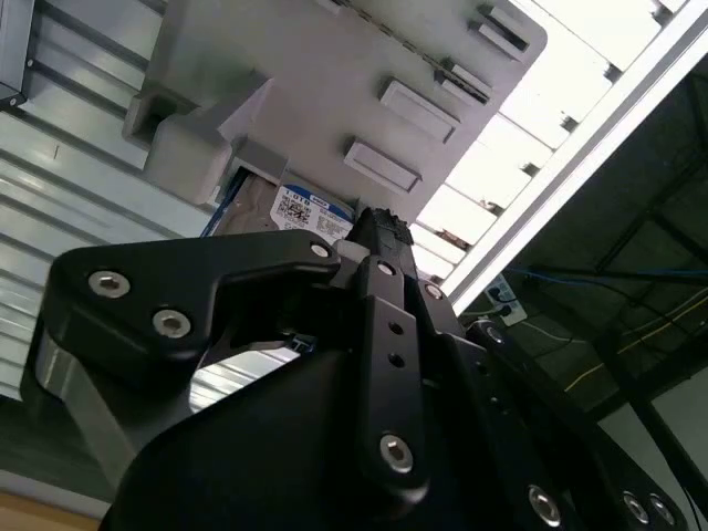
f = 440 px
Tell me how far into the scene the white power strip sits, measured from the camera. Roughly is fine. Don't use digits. Fifty-five inches.
